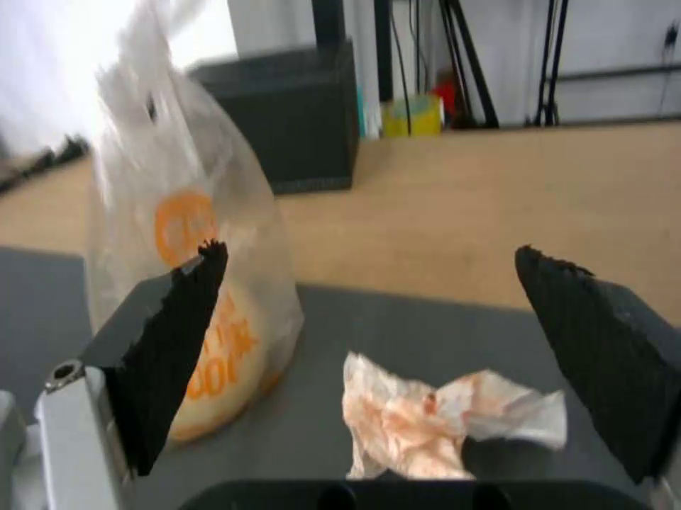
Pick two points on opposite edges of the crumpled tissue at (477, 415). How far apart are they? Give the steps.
Real span: about 10.0 cm
Edge pixels: (342, 415), (567, 415)
Span in the image = 567 - 342 = 225 px
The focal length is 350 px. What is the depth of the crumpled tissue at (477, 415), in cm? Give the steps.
Depth = focal length * real span / span in the image = 350 * 10.0 / 225 = 15.6 cm
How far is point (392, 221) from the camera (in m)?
0.316
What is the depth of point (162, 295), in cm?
9.0
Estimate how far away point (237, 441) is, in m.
0.181
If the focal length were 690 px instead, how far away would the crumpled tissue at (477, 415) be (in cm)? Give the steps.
Depth = focal length * real span / span in the image = 690 * 10.0 / 225 = 30.7 cm
